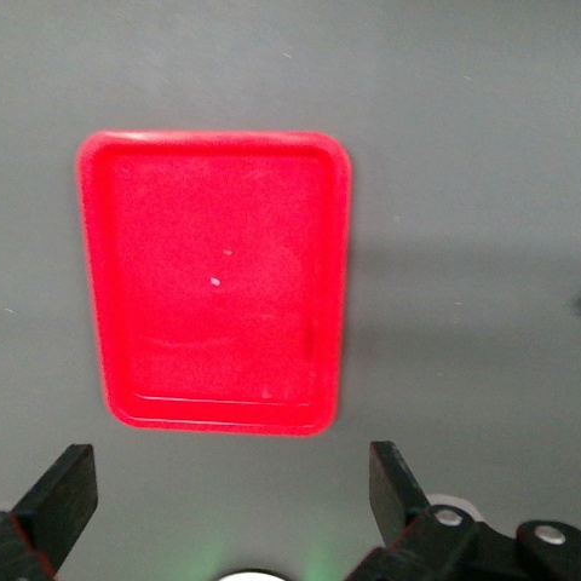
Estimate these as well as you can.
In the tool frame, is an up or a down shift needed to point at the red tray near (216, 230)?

up

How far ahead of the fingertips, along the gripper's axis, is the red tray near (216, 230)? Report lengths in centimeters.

34.3

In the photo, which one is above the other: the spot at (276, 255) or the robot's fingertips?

the spot at (276, 255)

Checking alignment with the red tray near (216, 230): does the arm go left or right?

left

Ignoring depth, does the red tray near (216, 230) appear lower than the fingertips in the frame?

no

